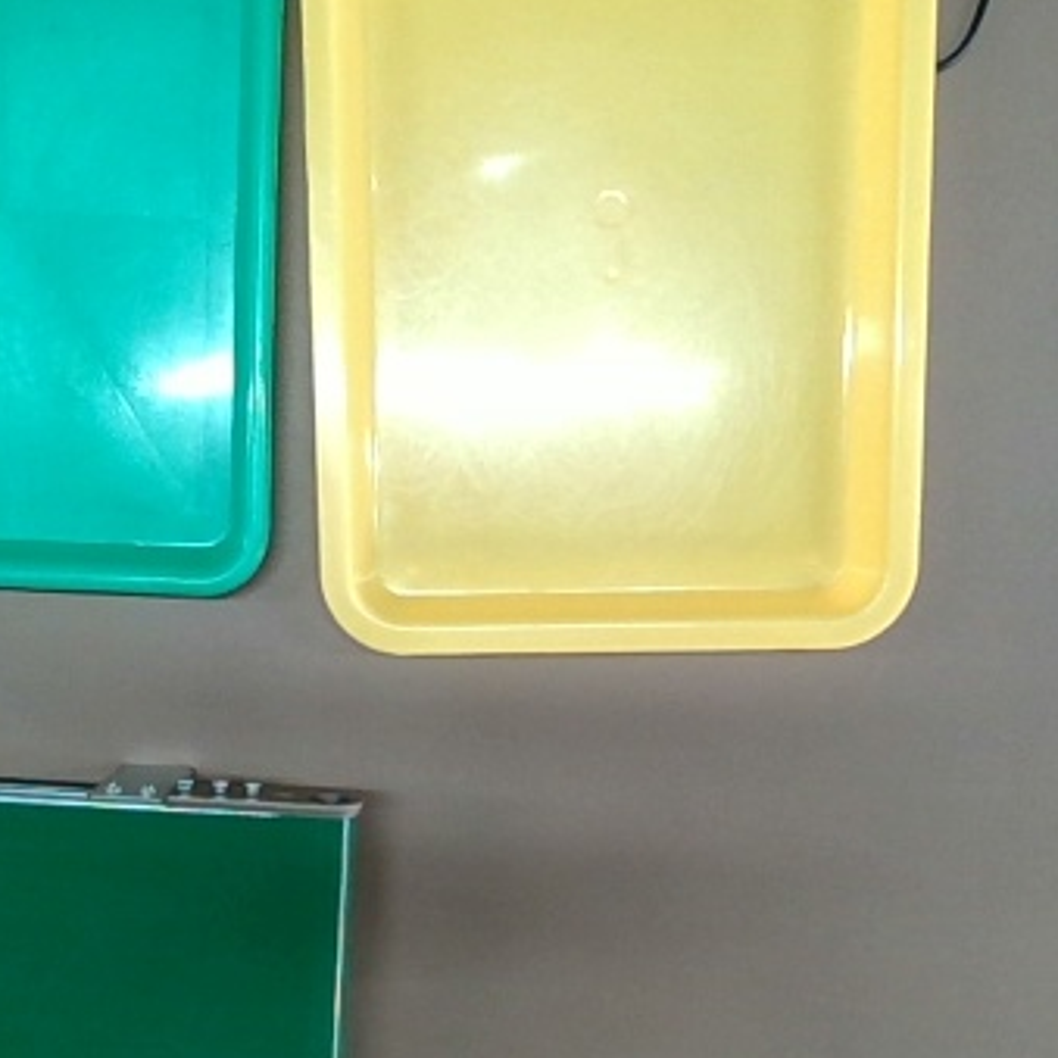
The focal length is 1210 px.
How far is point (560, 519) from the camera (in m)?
0.558
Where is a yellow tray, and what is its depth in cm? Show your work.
Pixel: (625, 148)
Edge pixels: (313, 285), (922, 285)
Size in pixels = 922 - 313 = 609 px
Actual size ≈ 26.2 cm
Depth = focal length · actual size / size in pixels = 1210 · 26.2 / 609 = 52.1 cm
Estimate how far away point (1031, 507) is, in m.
0.552
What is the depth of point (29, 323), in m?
0.551
